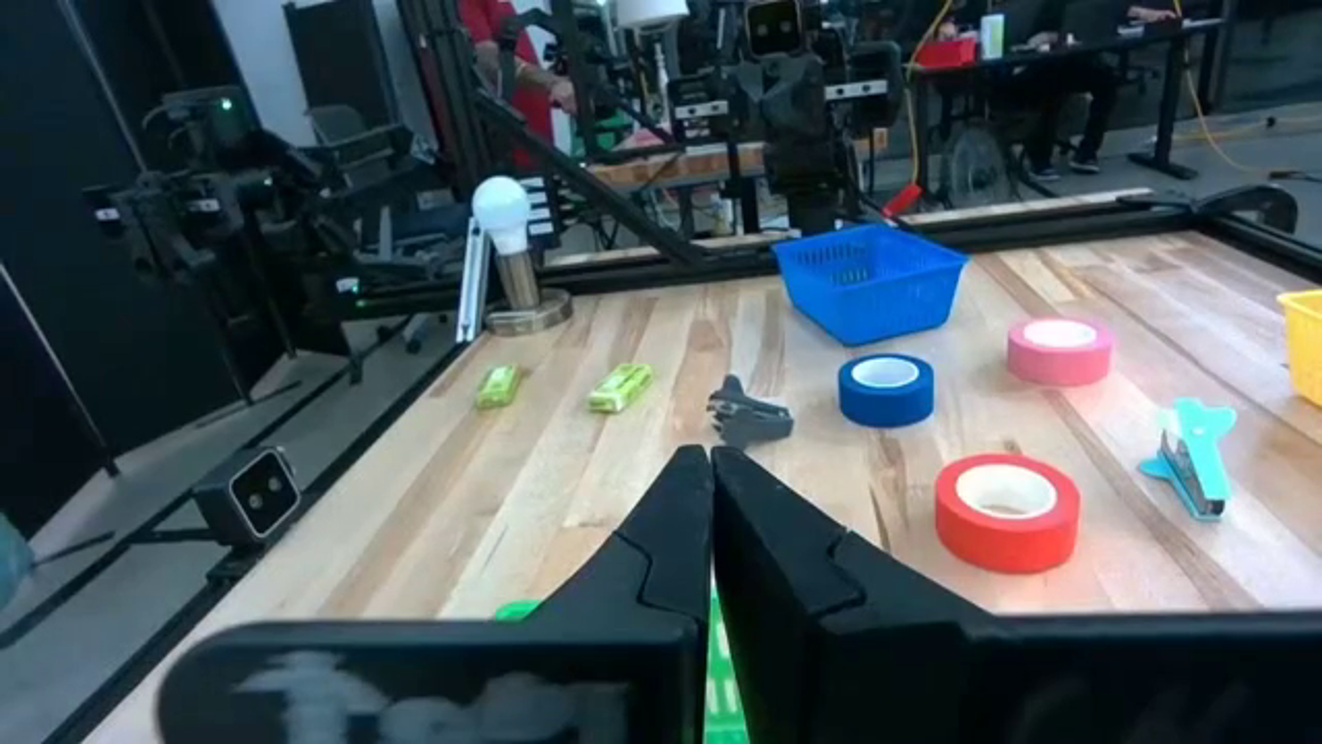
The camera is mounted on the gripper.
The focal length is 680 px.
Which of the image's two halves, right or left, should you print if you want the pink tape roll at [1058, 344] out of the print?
left
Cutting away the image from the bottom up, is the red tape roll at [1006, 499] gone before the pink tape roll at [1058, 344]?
yes
